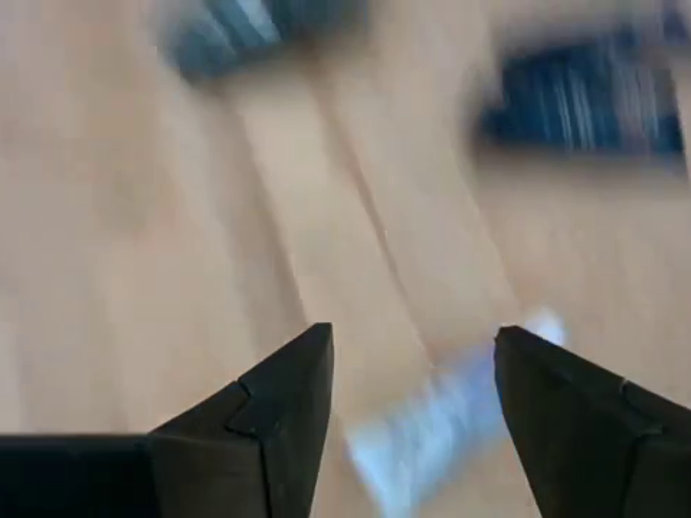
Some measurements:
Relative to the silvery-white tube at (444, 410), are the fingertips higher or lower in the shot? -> higher
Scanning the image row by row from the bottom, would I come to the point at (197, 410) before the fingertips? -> yes
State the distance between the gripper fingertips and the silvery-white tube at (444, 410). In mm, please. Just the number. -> 98
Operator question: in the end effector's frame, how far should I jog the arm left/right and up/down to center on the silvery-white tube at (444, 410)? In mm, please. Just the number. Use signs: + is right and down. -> [22, 70]
